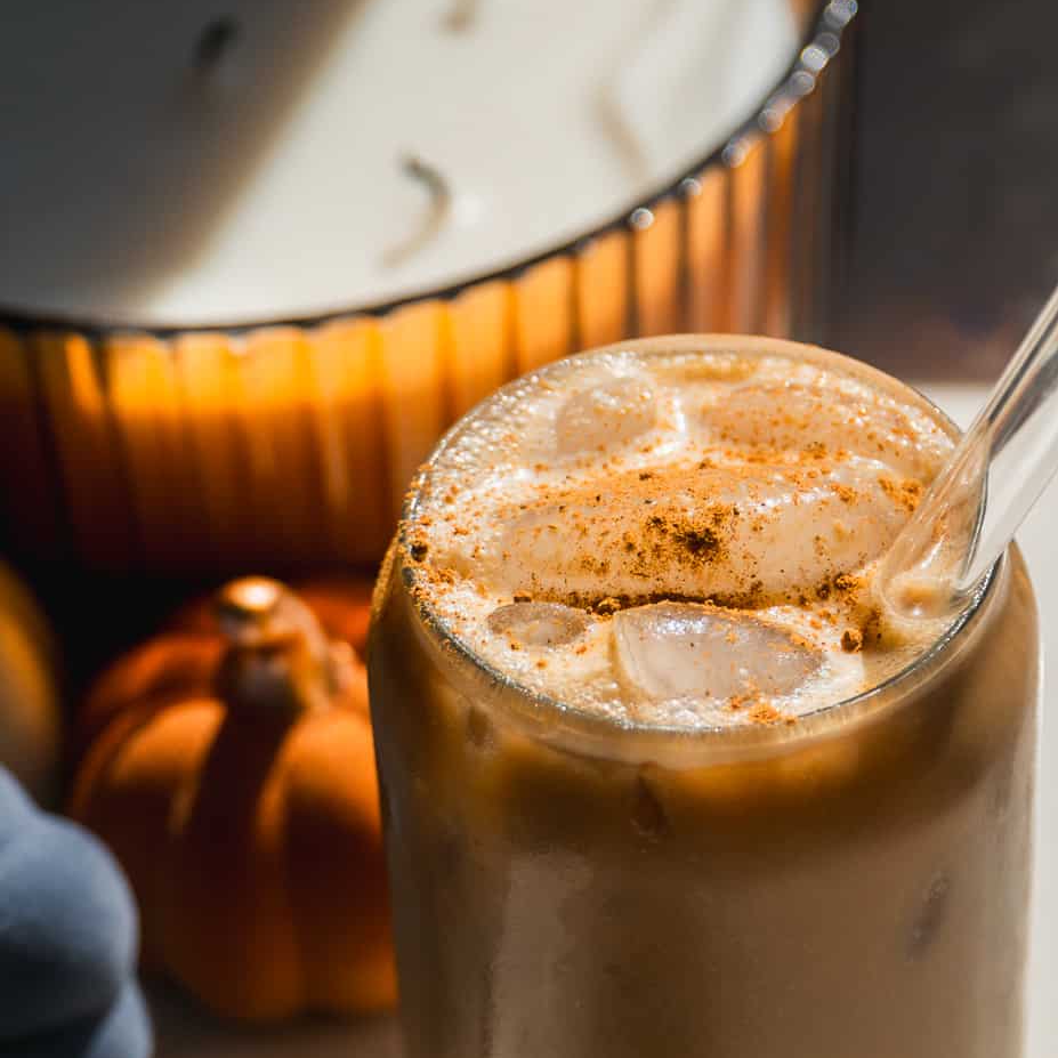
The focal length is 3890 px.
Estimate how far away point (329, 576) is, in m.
0.573
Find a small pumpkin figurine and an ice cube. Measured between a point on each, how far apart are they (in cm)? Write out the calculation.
Small pumpkin figurine: pixel (249, 799), depth ~ 52.5 cm
Ice cube: pixel (699, 534), depth ~ 42.0 cm
Difference across the image ~ 6.7 cm
Depth difference = 52.5 - 42.0 = 10.5 cm
Total distance = sqrt(difference across the image**2 + depth difference**2) = sqrt(6.7**2 + 10.5**2) = 12.5 cm
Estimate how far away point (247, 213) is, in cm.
57.8
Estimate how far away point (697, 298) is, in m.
0.562
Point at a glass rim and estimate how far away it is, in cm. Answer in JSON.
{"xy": [655, 729], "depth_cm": 39.8}
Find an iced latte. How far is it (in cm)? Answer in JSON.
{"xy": [707, 906], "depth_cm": 41.0}
